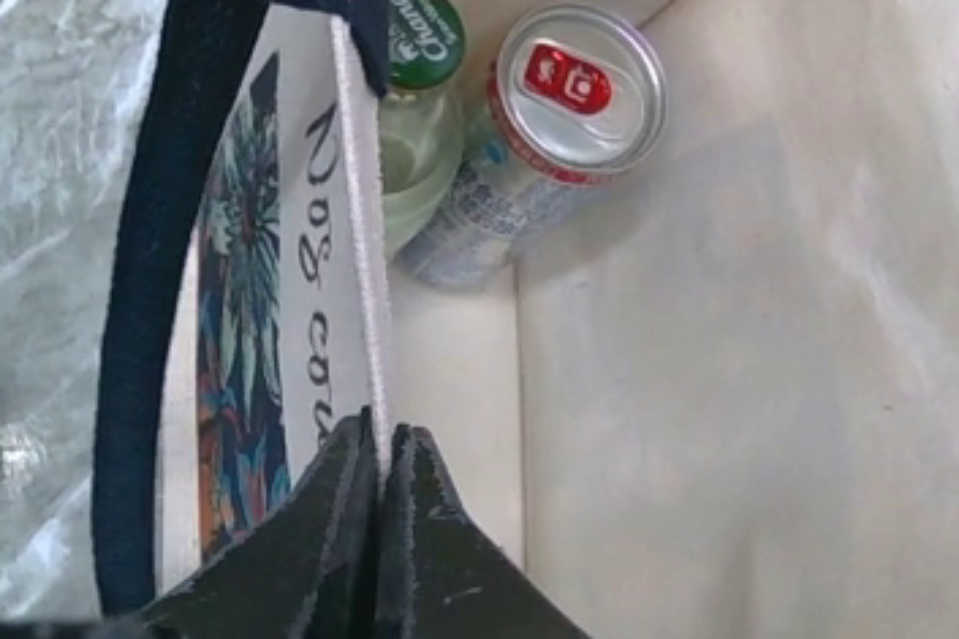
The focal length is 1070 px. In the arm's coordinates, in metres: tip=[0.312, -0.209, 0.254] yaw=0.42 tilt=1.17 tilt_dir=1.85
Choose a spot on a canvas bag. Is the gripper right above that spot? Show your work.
Canvas bag: pixel (791, 368)
Going straight down, the gripper lands at: (205, 542)
Offset right in the picture: about 0.136 m
Offset up in the picture: about 0.041 m
Picture right, in the arm's axes = (cos(yaw), sin(yaw)) = (cos(0.42), sin(0.42)) = (0.913, 0.408)
Picture up, in the arm's axes = (-sin(yaw), cos(yaw)) = (-0.408, 0.913)
Move = offset right * picture right + offset up * picture up = 0.136 * (0.913, 0.408) + 0.041 * (-0.408, 0.913) = (0.107, 0.093) m
New position = tip + move = (0.312, -0.209) + (0.107, 0.093) = (0.419, -0.116) m
Distance to move = sqrt(0.107^2 + 0.093^2) = 0.142 m
Lined up (within 0.02 m)? 0.142 >= 0.02, so no
